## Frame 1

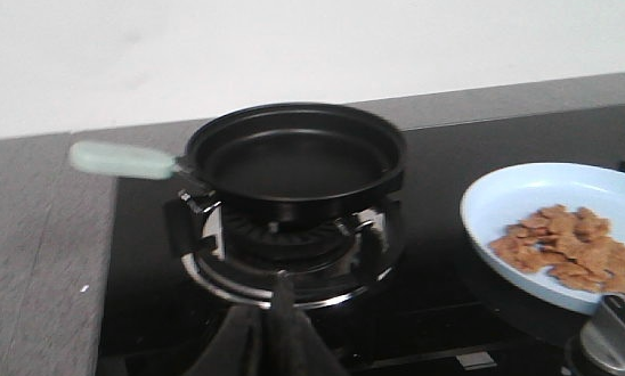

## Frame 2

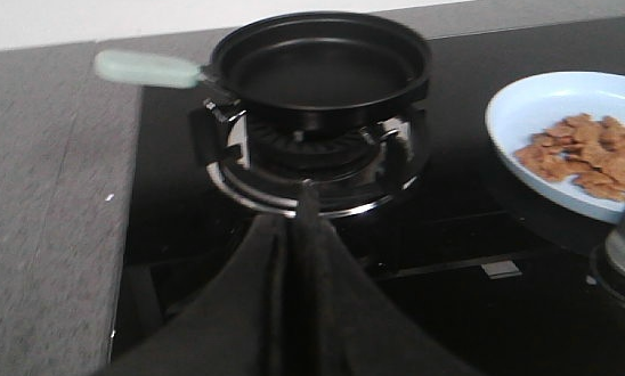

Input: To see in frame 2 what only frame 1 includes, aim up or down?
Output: Up.
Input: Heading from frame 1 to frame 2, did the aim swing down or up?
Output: Down.
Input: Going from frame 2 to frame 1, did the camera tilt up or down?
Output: Up.
